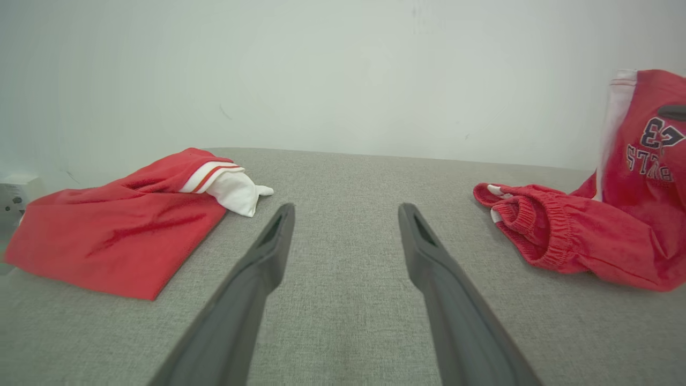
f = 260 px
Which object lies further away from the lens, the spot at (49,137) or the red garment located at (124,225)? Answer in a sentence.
The spot at (49,137) lies farther out.
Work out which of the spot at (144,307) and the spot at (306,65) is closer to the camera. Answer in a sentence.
The spot at (144,307) is nearer.
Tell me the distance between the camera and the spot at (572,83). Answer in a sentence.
The camera is 56.0 centimetres from the spot at (572,83).
